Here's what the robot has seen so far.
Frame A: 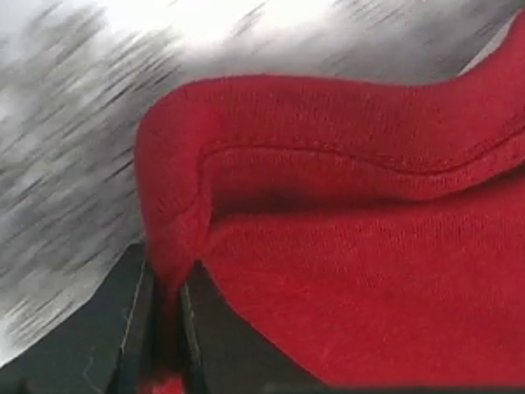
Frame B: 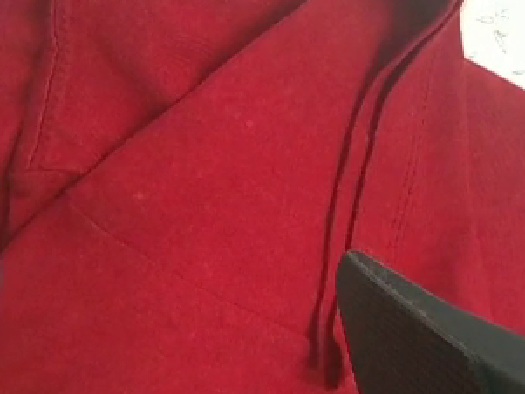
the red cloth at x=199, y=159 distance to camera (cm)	21.6
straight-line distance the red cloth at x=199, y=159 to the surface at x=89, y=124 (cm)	3.6
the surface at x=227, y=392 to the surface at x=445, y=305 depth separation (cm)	12.0
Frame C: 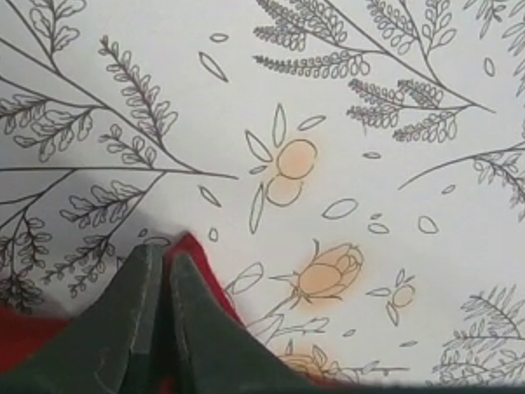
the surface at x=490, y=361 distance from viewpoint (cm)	23.9
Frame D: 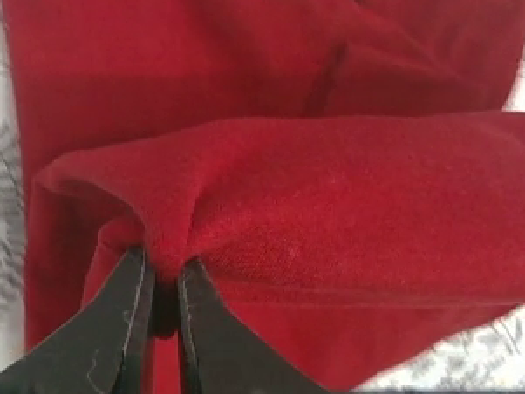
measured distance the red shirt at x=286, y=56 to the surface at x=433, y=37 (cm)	6.8
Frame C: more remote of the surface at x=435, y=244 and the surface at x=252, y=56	surface at x=435, y=244
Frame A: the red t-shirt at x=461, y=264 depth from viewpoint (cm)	17.0
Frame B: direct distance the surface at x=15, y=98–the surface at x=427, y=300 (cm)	13.6
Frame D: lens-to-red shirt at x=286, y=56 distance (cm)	24.5
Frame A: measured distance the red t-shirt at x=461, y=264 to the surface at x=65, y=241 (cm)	9.3
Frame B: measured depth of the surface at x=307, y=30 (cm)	22.4
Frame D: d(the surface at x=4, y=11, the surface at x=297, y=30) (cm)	10.1
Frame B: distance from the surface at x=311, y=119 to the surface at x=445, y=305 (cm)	12.6
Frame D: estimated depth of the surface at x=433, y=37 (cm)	27.7
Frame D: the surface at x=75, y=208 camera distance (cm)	22.1
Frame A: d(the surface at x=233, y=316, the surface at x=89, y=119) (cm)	5.1
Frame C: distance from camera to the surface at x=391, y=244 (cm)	19.0
